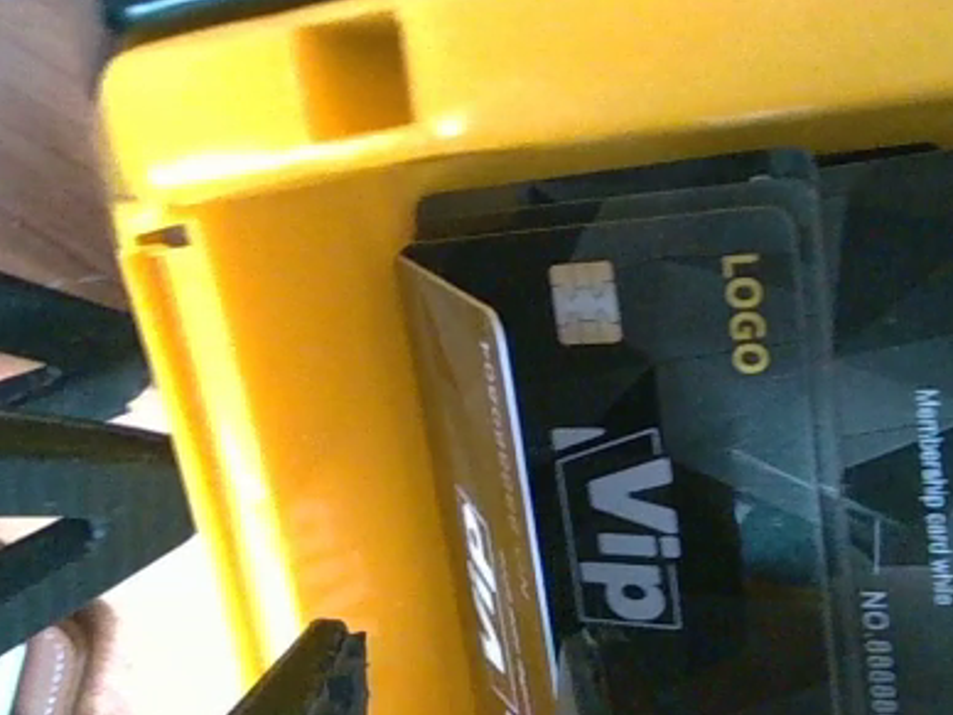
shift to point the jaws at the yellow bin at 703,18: Right: 11 mm / up: 65 mm.
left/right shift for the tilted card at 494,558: Right: 3 mm.
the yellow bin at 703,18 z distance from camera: 49 mm.
